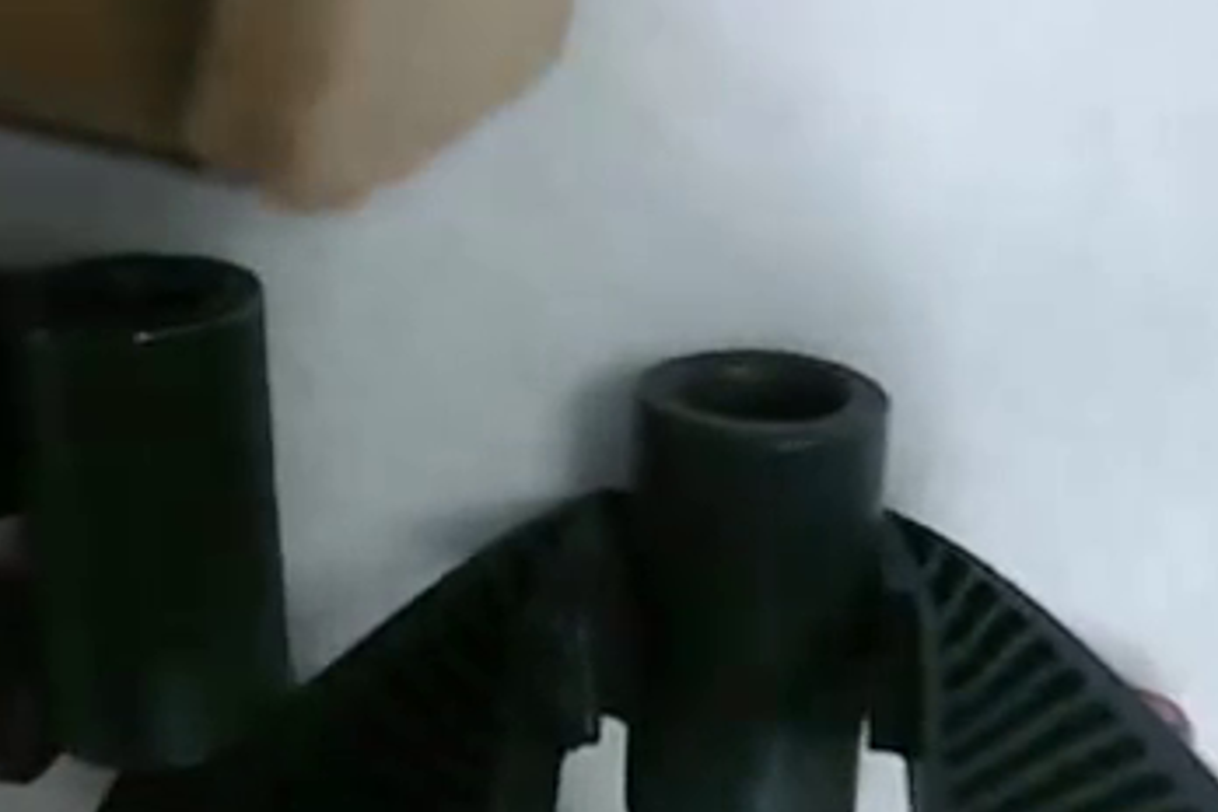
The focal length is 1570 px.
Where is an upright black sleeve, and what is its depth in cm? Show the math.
Pixel: (754, 698)
Edge pixels: (631, 595), (875, 624)
Span in pixels = sqrt((875 - 631)^2 + (624 - 595)^2) = 246 px
True span ≈ 2.0 cm
Distance = focal length * true span / span in pixels = 1570 * 2.0 / 246 = 12.8 cm
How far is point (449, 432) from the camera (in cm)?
13.7
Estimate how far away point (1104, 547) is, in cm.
13.9
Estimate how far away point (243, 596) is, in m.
0.128
